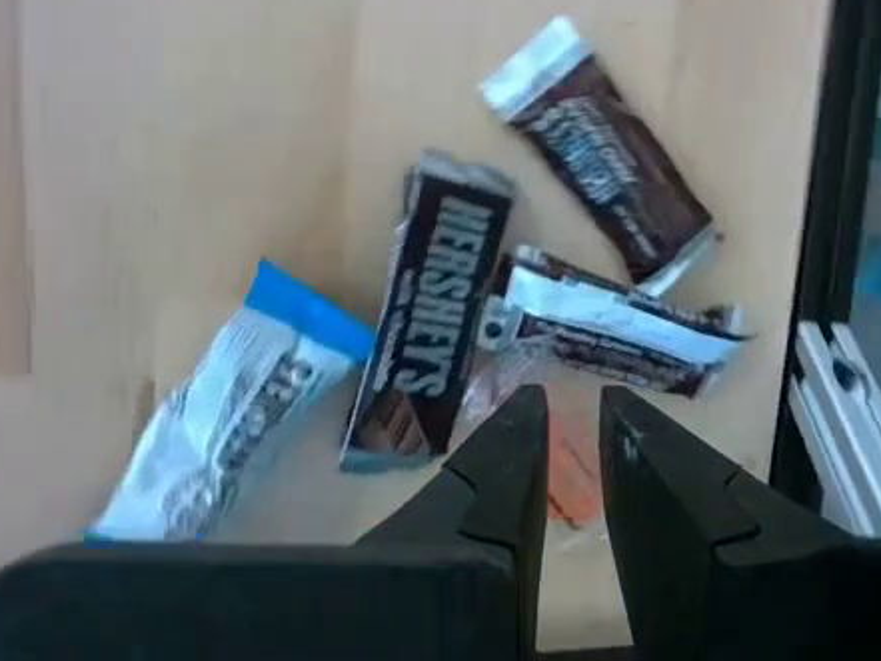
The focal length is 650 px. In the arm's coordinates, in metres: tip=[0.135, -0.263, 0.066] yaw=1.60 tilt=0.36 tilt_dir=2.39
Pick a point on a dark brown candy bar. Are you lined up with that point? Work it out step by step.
Dark brown candy bar: at (552, 92)
Going straight down, the gripper lands at: (489, 353)
Error right in the image ≈ 0.017 m
Error up in the image ≈ 0.071 m
Image right, in the arm's axes = (cos(yaw), sin(yaw)) = (cos(1.60), sin(1.60)) = (-0.029, 1.000)
Image up, in the arm's axes = (-sin(yaw), cos(yaw)) = (-1.000, -0.029)
Move = error right · image right + error up · image up = 0.017 · (-0.029, 1.000) + 0.071 · (-1.000, -0.029) = (-0.071, 0.015) m
New position = tip + move = (0.135, -0.263) + (-0.071, 0.015) = (0.064, -0.248) m
Length of the move = √((-0.071)² + 0.015²) = 0.073 m
Lined up (within 0.02 m)? 0.073 ≥ 0.02, so no
